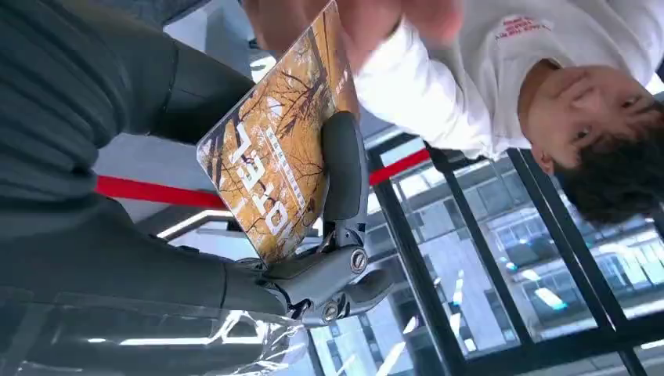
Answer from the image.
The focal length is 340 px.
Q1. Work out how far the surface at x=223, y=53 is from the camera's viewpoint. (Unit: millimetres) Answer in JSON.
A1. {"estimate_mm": 1333}

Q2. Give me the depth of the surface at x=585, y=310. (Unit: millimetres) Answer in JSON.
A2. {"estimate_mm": 2733}

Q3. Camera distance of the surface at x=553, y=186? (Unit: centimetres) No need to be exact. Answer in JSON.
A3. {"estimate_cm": 291}

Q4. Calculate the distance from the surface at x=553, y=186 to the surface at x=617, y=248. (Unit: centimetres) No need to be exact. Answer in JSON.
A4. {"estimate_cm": 67}

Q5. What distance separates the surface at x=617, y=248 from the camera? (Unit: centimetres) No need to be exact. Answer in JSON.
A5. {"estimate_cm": 270}

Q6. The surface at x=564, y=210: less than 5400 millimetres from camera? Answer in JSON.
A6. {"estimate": true}

